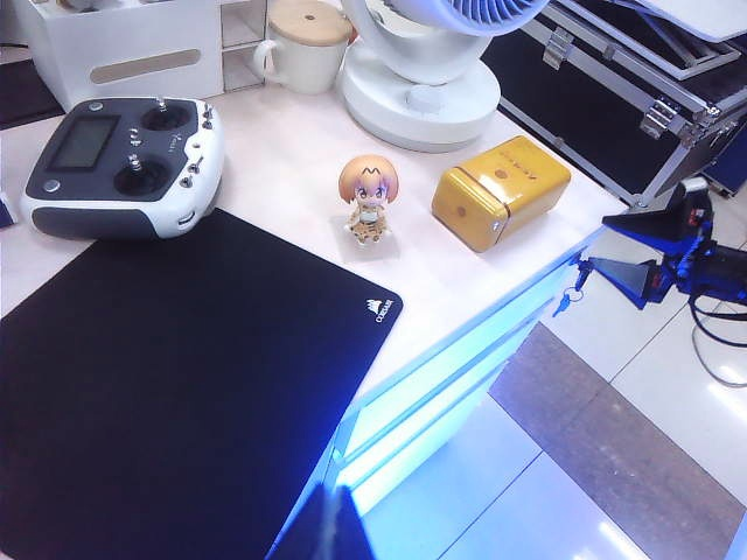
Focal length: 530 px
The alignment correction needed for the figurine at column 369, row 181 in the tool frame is 1 cm to the left and 7 cm down.
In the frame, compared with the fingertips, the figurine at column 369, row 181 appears higher.
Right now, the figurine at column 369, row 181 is 40 cm from the gripper tips.
